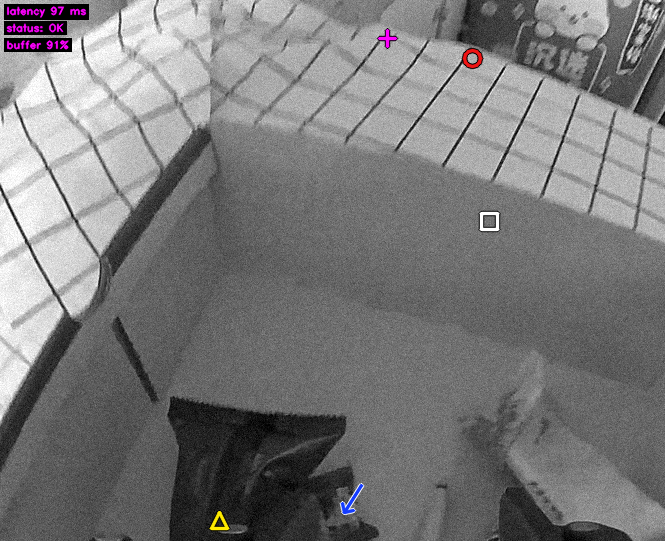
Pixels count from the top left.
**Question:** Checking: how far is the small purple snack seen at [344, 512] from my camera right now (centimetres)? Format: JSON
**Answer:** {"estimate_cm": 24.7}

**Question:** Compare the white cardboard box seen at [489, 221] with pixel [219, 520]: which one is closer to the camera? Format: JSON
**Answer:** {"estimate": "pixel [219, 520]"}

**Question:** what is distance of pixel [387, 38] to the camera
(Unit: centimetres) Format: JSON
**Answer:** {"estimate_cm": 51.7}

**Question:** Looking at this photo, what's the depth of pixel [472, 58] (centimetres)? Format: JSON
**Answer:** {"estimate_cm": 51.2}

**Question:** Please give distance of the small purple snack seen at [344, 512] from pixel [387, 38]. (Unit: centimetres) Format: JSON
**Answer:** {"estimate_cm": 44.0}

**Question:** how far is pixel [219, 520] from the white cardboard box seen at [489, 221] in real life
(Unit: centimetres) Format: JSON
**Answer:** {"estimate_cm": 17.9}

